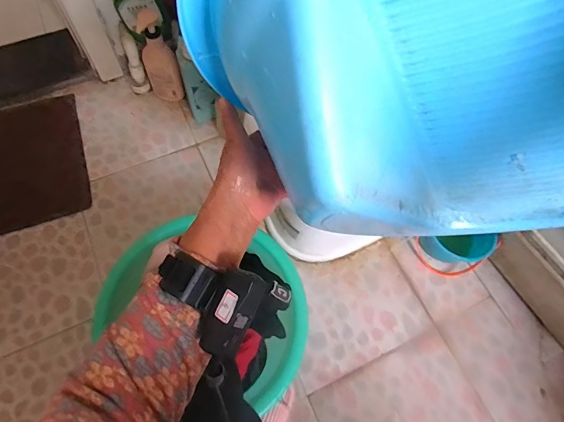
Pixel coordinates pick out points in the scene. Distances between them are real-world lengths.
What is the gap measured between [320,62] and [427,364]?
0.749 m

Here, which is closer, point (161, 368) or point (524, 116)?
point (524, 116)

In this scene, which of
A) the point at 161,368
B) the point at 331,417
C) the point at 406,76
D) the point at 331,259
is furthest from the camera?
the point at 331,259

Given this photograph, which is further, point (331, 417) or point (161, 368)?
point (331, 417)

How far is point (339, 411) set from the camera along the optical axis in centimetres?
75.1

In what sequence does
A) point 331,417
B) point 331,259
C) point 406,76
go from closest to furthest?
point 406,76 < point 331,417 < point 331,259

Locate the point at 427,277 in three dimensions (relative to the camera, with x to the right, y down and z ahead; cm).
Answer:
(31.3, 13.8, 84.9)

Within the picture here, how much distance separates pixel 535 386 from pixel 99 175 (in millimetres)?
1023

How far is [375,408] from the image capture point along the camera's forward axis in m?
0.755

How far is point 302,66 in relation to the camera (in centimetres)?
19.4

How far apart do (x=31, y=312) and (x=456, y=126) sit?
0.847m

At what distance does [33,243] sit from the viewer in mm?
794

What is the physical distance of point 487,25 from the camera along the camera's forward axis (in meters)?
0.219

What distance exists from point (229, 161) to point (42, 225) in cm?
66.6

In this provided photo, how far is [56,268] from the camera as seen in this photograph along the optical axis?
0.797 metres

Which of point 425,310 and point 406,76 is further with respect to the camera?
point 425,310

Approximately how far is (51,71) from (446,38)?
111.9 cm

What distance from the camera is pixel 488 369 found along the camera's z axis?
2.683 feet

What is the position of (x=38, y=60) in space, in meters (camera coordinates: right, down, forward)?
(-0.693, -0.428, 0.970)

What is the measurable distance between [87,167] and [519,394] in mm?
1040

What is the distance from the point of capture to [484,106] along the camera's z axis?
0.896 feet

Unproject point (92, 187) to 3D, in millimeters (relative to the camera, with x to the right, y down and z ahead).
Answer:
(-450, -58, 846)

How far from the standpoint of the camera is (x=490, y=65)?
0.243m
